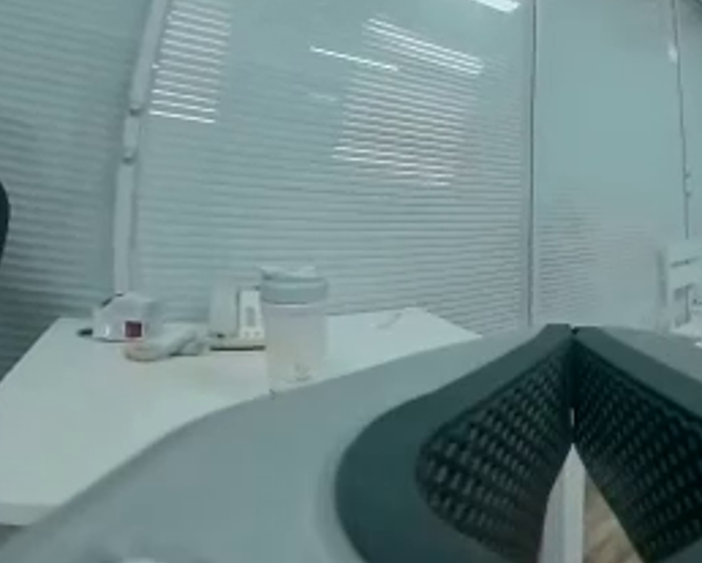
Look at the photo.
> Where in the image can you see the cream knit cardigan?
Can't see any cream knit cardigan
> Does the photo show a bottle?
Yep
